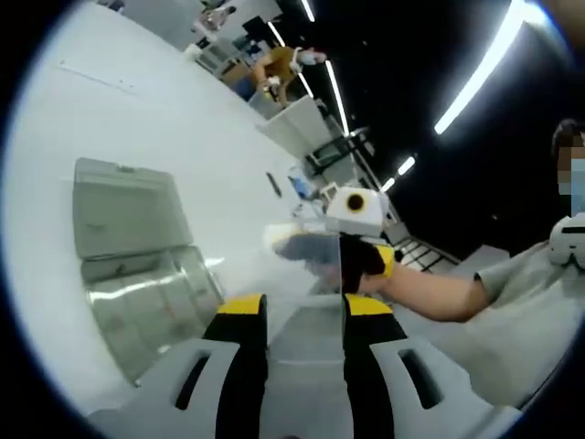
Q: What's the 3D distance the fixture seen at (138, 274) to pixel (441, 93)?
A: Approximately 12.2 feet
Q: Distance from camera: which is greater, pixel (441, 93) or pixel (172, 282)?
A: Pixel (441, 93)
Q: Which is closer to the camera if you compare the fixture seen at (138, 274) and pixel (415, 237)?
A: The fixture seen at (138, 274)
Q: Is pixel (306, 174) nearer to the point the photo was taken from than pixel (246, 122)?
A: No
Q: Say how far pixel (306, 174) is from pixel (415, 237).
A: Approximately 18.0 feet
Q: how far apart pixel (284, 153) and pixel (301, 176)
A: Approximately 0.8 feet
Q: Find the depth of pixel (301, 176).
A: Approximately 4.4 feet
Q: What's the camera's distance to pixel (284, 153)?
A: Approximately 4.6 feet
